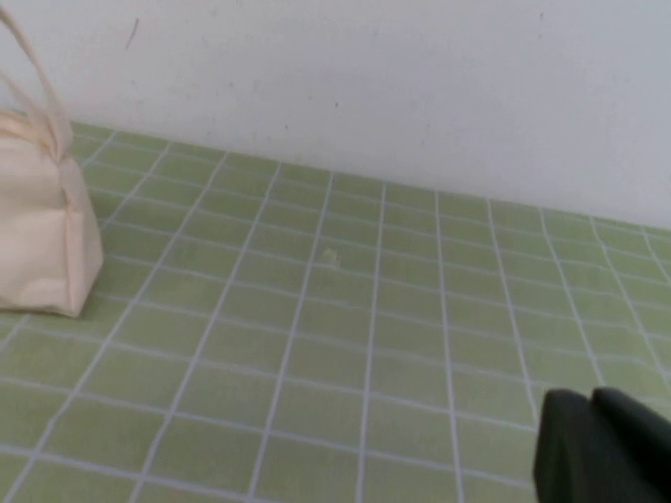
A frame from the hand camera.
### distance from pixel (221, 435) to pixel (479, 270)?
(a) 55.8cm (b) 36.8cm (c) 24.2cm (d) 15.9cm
c

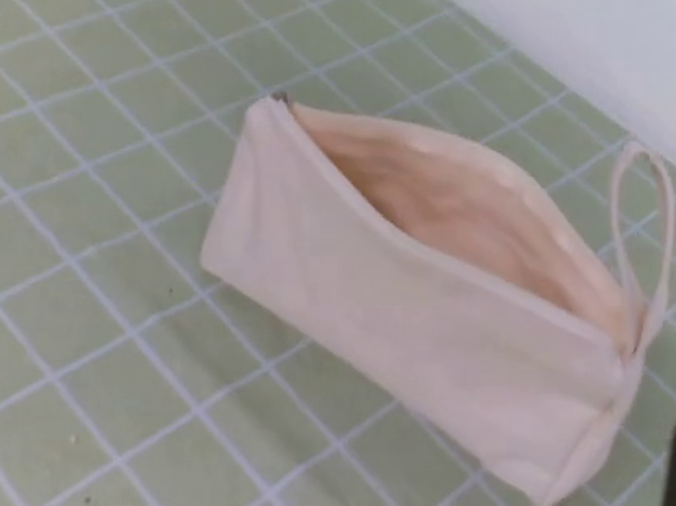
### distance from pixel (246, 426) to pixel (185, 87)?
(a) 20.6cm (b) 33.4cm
a

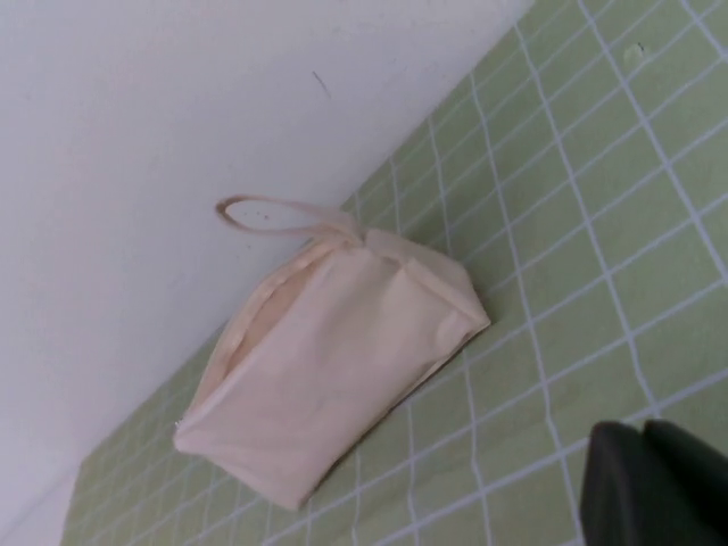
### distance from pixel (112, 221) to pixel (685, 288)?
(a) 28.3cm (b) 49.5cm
b

